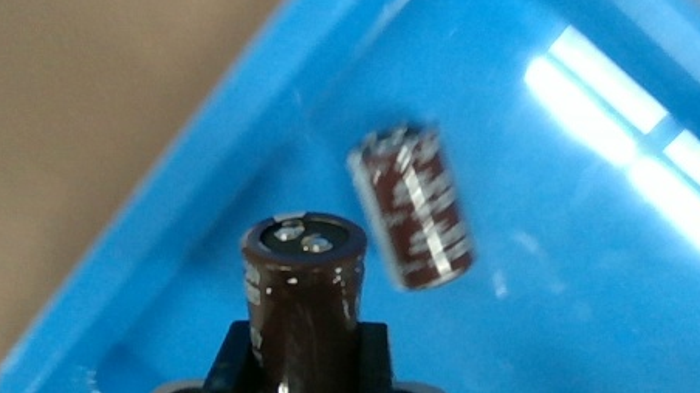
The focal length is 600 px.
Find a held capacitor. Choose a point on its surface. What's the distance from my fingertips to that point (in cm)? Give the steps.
Where the fingertips would meet: at (307, 378), depth ≈ 16.4 cm
Held capacitor: at (305, 345), depth ≈ 13.0 cm
Forward = object depth − fingertip depth = 13.0 − 16.4 = -3.4 cm
Right of the fingertips ≈ 0.2 cm
Down from the fingertips ≈ -2.0 cm
Distance = √(forward² + right² + down²) = √((-3.4)² + 0.2² + (-2.0)²) = 3.9 cm
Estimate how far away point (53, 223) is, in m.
0.218
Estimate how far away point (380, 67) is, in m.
0.195
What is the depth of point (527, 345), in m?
0.216
